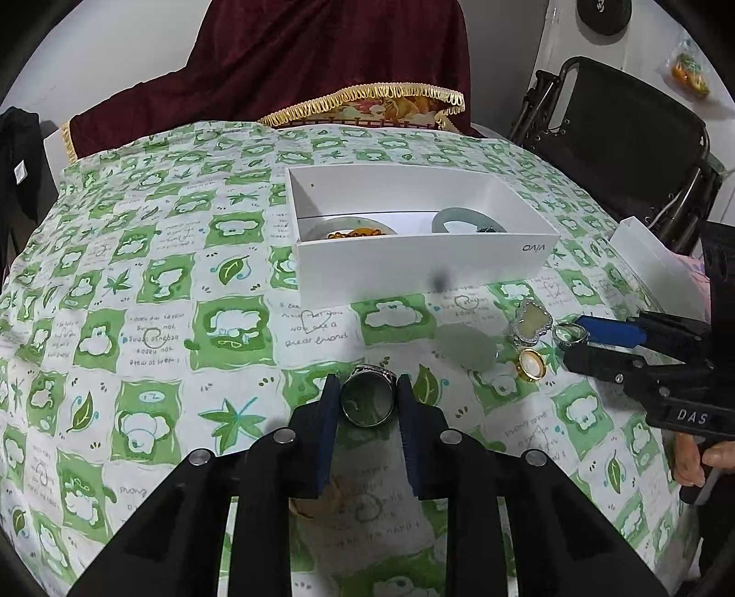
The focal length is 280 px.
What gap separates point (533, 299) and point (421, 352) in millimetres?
108

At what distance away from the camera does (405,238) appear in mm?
136

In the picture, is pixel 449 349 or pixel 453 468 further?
pixel 449 349

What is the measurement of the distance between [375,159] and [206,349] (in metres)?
0.280

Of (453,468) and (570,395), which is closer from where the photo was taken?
(453,468)

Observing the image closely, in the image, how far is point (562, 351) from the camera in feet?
0.514

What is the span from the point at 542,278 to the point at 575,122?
77.3 centimetres

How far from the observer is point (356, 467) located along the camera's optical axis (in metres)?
0.102

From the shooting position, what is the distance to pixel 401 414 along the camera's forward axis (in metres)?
0.095

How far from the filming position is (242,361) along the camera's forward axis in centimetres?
12.6

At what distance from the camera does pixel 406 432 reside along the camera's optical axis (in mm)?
85

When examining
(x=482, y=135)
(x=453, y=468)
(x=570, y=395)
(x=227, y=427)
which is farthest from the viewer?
(x=482, y=135)

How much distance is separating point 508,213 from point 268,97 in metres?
0.393

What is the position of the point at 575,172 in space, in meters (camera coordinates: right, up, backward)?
(0.548, 0.344, -0.543)

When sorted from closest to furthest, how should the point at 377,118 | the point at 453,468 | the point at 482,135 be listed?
the point at 453,468 < the point at 377,118 < the point at 482,135

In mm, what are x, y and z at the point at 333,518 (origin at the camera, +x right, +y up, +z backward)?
(-14, -85, -85)

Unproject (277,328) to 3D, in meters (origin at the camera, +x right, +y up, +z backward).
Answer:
(-0.047, -0.016, -0.142)

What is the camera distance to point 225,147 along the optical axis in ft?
1.046

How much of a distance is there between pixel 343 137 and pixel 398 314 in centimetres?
31.2

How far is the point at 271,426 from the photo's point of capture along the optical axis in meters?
0.109

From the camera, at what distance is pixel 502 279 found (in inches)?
7.48

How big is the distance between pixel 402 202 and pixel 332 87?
311 millimetres

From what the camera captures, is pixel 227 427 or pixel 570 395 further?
pixel 570 395
